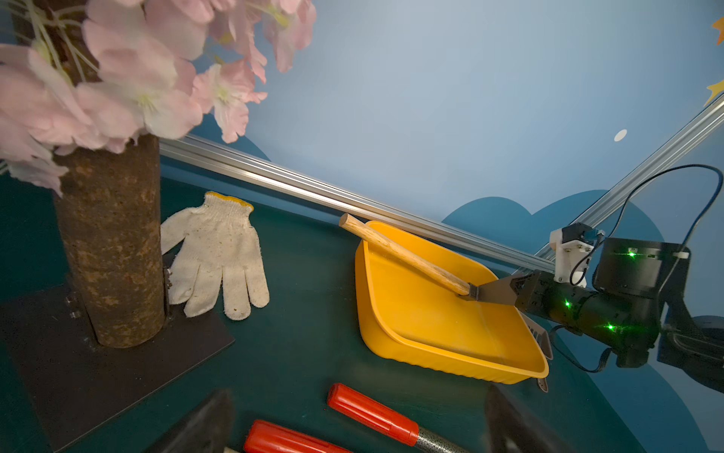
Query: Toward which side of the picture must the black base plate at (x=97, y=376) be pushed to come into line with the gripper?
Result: right
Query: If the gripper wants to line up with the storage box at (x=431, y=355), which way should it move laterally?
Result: right
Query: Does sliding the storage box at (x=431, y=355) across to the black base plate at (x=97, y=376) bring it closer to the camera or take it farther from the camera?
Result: closer
